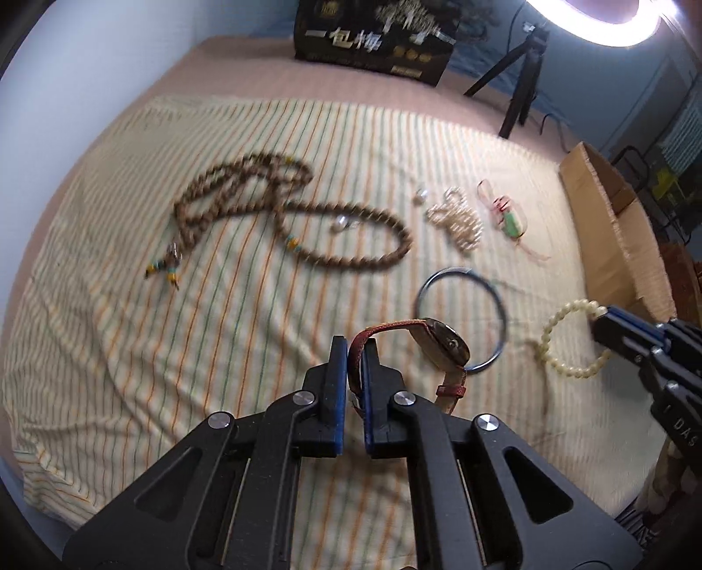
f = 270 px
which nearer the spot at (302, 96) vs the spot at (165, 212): The spot at (165, 212).
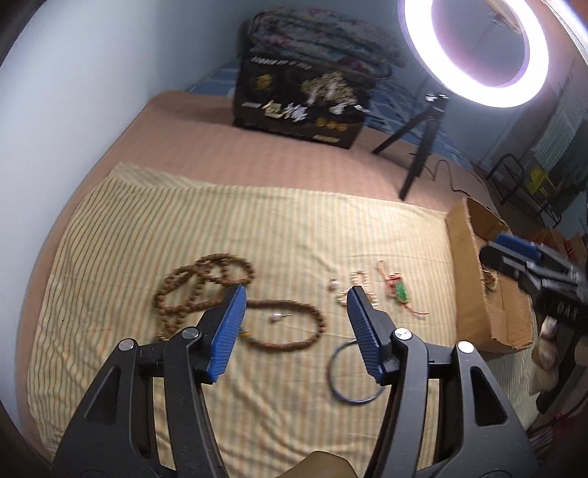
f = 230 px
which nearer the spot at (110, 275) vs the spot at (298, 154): The spot at (110, 275).
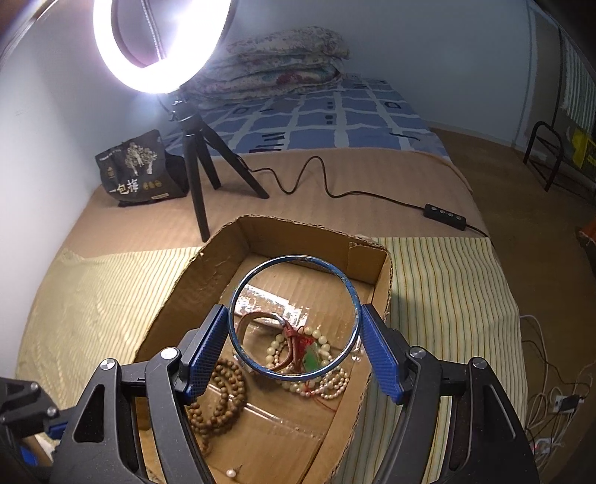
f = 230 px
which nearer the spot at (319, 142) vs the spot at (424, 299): The spot at (424, 299).
